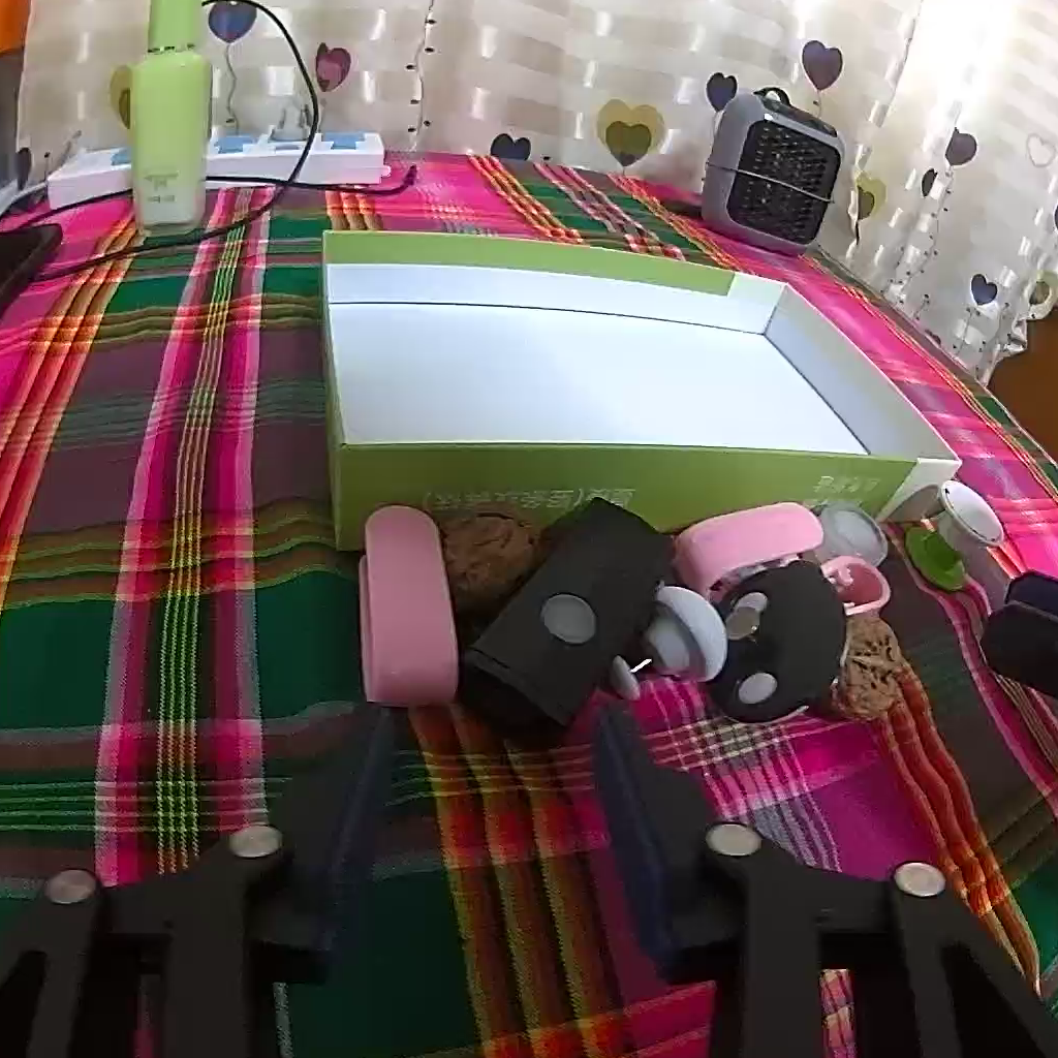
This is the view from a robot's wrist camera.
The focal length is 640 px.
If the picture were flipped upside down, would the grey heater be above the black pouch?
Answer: no
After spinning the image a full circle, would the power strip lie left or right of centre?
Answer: left
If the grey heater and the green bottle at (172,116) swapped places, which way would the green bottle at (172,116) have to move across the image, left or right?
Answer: right
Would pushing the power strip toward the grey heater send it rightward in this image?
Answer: yes
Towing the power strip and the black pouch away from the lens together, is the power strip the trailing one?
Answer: no
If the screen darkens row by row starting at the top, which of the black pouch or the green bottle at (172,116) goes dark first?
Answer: the green bottle
